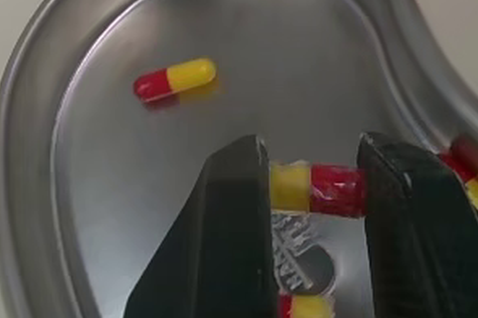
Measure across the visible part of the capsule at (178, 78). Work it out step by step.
Actual span ≈ 2.3 cm
Endpoints: (135, 92), (215, 66)
Apparent span = √((215 - 135)² + (92 - 66)²) = 84 px
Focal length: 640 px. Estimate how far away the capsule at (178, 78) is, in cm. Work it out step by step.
Depth = focal length · actual span / apparent span = 640 · 2.3 / 84 = 17.5 cm
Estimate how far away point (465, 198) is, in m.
0.075
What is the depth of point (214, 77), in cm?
17.4
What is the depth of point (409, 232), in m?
0.072
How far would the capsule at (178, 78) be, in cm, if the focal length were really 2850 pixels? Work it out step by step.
Depth = focal length · actual span / apparent span = 2850 · 2.3 / 84 = 78.0 cm
